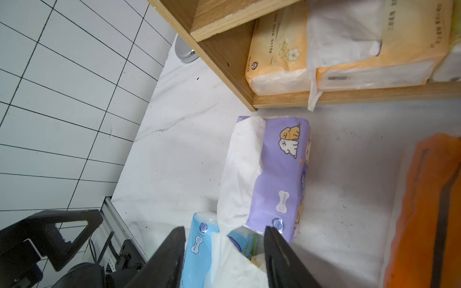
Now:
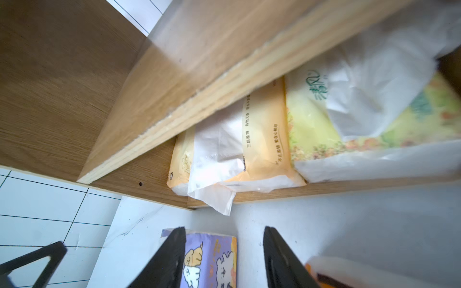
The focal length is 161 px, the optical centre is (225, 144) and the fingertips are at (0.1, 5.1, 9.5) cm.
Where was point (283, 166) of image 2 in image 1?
[439, 49]
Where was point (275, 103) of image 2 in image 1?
out of view
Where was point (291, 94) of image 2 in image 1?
out of view
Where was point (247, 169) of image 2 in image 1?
[381, 53]
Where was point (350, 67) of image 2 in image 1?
out of view
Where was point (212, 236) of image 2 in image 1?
[307, 121]
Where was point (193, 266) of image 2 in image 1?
[290, 139]
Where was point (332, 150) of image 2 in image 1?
out of view
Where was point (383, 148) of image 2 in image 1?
out of view
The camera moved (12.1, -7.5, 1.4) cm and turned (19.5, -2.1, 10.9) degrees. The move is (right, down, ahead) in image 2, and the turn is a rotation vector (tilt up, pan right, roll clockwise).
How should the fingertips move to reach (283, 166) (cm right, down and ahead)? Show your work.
Match in image 1: (439, 49)
Lens distortion: small
Corrected for the turn = (439, 49) rotated by (-19.5, 2.1, -10.9) degrees = (405, 77)
Disparity in x = 405 − 283 = 122 px
Pixels from centre = 405 − 225 = 180 px
Depth = (focal length × move right − pixels from centre × move ahead) ÷ disparity = (161 × 12.1 − 180 × 1.4) ÷ 122 = (1948.1 − 252) ÷ 122 = 1696.1 ÷ 122 = 13.9 cm
Right of the camera = (x − centre x) × depth ÷ focal length = (283 − 225) × 13.9 ÷ 161 = 5.0 cm
Down from the camera = (y − centre y) × depth ÷ focal length = (166 − 144) × 13.9 ÷ 161 = 1.9 cm
Offset = (right, down, depth) − fingertips = (5.0, 1.9, 13.9) − (0.1, 5.1, 9.5) = (4.9, -3.2, 4.4) cm
Between the fingers? no
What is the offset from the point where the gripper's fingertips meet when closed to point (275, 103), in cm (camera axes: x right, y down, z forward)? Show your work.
Match in image 1: out of view, so can't triangulate
Estimated depth ≈ 15.8 cm
Right of the camera ≈ 5.0 cm
Down from the camera ≈ -3.7 cm
Offset = (right, down, depth) − fingertips = (5.0, -3.7, 15.8) − (0.1, 5.1, 9.5) = (4.9, -8.8, 6.3) cm
Between the fingers? no
